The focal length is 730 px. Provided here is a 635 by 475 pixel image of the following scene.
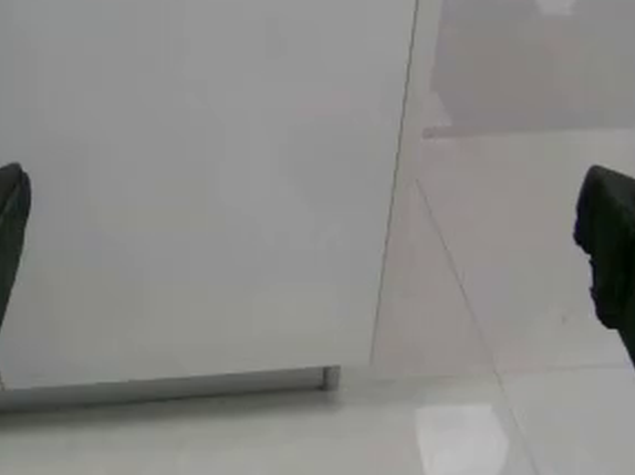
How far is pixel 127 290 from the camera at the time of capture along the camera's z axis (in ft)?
2.18

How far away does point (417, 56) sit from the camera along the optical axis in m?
0.53

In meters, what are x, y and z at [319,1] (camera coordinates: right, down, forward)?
(0.000, -0.165, 0.495)

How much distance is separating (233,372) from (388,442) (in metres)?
0.19

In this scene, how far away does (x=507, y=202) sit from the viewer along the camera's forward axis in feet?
3.59

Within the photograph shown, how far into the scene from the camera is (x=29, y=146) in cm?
54.2

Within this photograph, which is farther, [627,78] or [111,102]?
[627,78]

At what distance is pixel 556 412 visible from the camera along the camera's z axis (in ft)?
2.73

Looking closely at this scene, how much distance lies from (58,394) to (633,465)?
24.98 inches

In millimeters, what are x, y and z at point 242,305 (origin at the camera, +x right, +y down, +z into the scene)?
(-76, 67, 697)

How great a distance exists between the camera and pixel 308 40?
1.685 ft

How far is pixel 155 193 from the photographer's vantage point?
0.59 metres

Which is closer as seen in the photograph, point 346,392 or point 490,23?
point 346,392

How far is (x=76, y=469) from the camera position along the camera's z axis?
2.562 ft

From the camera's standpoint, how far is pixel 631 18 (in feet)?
3.92

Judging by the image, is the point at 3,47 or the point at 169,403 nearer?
the point at 3,47

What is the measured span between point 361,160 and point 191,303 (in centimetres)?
22.2

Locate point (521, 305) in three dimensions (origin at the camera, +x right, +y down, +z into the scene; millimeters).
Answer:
(254, 87, 943)

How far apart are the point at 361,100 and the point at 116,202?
219 millimetres

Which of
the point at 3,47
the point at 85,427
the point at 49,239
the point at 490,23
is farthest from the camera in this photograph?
the point at 490,23

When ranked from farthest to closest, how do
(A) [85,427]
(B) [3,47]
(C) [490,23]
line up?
(C) [490,23], (A) [85,427], (B) [3,47]

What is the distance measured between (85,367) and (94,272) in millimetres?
142

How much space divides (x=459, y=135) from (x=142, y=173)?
0.76 m
